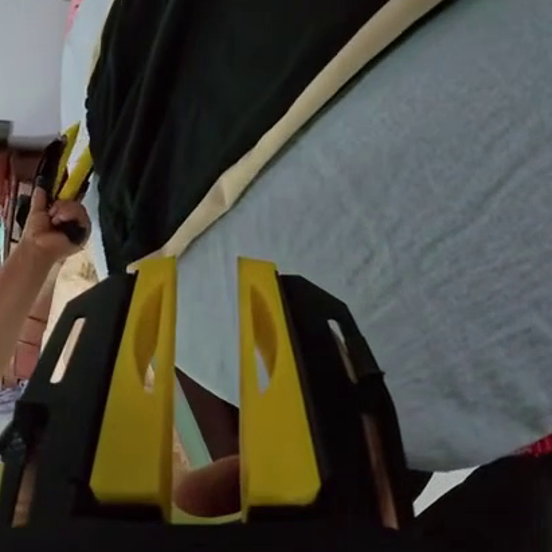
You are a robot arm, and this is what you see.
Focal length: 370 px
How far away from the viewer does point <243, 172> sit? 28.3 cm
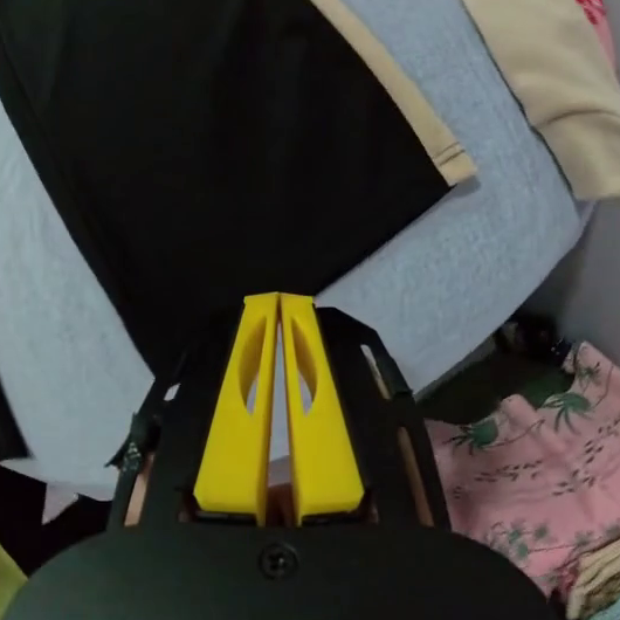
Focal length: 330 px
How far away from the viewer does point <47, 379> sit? 26.7 cm
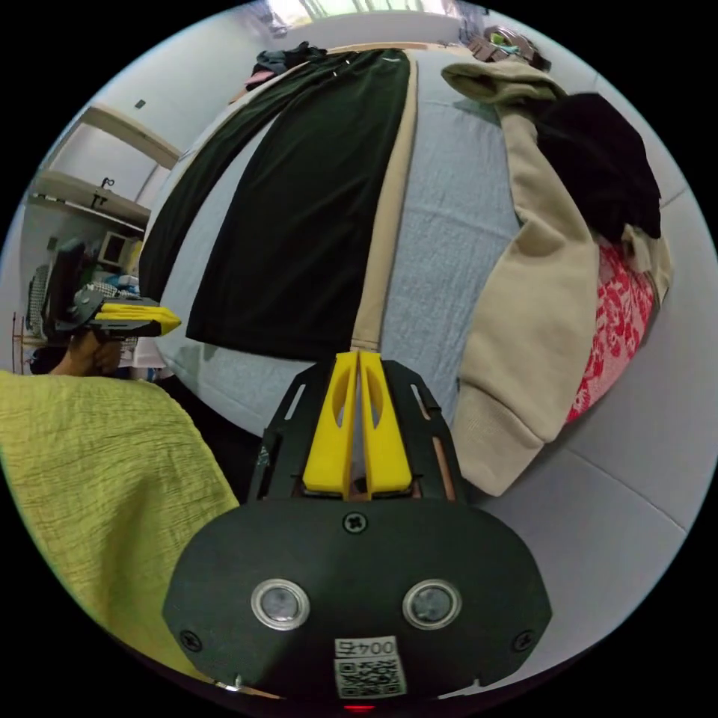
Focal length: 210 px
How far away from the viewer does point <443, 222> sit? 23.4 cm
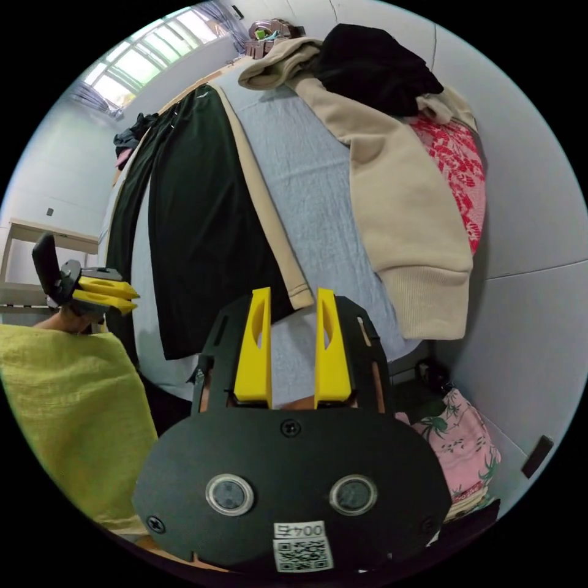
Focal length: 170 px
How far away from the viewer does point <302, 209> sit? 25.9 cm
